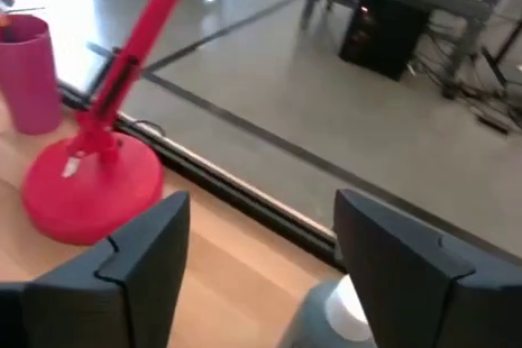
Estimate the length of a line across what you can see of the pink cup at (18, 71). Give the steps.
Actual size ≈ 14.1 cm
Endpoints: (9, 14), (29, 134)
Size in the image = √((29 − 9)² + (134 − 14)²) = 122 px
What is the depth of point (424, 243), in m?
0.073
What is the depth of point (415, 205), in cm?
163.0
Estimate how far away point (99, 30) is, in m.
2.480
